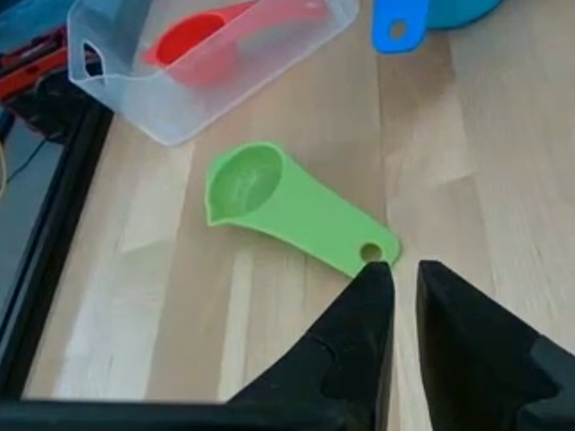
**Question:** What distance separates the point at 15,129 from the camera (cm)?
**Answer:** Approximately 273.1 centimeters.

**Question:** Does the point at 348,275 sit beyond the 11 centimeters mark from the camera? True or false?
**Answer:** True.

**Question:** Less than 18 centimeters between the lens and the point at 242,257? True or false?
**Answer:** False.

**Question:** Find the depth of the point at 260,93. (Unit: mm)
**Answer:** Approximately 409 millimeters.

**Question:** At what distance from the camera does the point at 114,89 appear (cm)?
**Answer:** Approximately 38.5 centimeters.

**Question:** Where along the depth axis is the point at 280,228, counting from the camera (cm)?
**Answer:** Approximately 29.7 centimeters.

